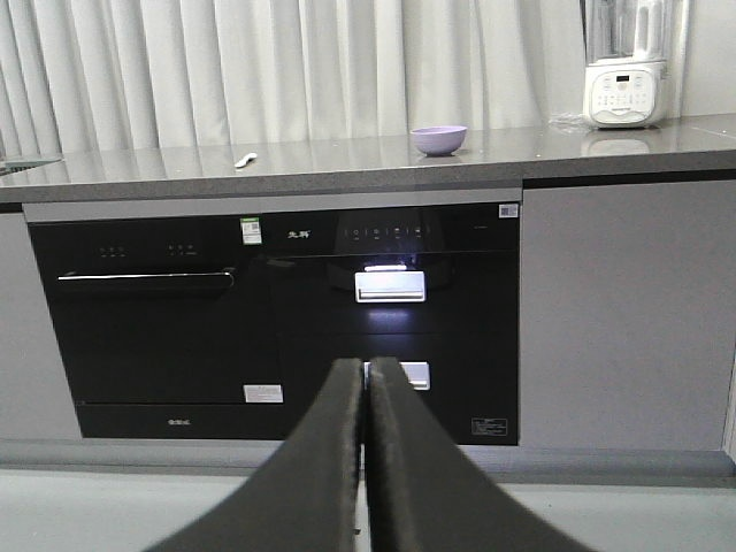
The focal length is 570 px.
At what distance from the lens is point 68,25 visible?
6.208 feet

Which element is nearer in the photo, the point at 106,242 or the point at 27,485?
the point at 106,242

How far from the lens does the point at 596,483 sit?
1.42m

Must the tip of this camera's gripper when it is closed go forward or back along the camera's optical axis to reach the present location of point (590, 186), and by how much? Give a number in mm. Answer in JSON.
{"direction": "forward", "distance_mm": 1059}

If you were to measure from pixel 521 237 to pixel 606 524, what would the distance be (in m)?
0.68

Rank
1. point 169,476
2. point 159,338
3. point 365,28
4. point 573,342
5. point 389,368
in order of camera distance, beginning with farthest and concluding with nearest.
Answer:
point 365,28 > point 169,476 > point 159,338 > point 573,342 > point 389,368

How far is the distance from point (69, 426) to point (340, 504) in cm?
175.9

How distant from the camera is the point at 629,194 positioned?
1173 millimetres

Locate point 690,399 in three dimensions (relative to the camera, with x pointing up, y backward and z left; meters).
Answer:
(-0.322, -1.312, -0.741)

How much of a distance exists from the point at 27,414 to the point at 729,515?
177.6 centimetres

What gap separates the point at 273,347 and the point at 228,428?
282mm

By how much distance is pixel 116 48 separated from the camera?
188.0cm

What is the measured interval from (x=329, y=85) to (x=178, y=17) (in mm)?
513

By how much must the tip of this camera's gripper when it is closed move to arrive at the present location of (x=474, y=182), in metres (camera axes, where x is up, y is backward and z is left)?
(0.192, -1.087, -0.230)

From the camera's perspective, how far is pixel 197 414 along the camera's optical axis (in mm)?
1507

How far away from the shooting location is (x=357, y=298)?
134.0 cm

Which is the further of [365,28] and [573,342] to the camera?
[365,28]

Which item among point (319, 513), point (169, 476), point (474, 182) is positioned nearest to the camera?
point (319, 513)

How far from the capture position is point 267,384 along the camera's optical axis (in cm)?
144.9

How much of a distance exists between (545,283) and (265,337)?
674 millimetres

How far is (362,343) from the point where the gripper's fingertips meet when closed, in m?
1.27

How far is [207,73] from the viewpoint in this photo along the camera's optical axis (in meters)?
1.83

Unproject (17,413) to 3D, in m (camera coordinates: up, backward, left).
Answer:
(-0.426, -1.583, 0.953)

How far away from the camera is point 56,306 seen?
1447 millimetres

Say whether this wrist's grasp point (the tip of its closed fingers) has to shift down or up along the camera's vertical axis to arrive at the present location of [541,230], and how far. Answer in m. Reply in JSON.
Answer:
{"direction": "up", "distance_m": 0.090}

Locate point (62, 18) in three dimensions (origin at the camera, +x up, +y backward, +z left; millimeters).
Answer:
(783, -1876, 986)

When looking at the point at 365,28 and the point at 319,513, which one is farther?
the point at 365,28
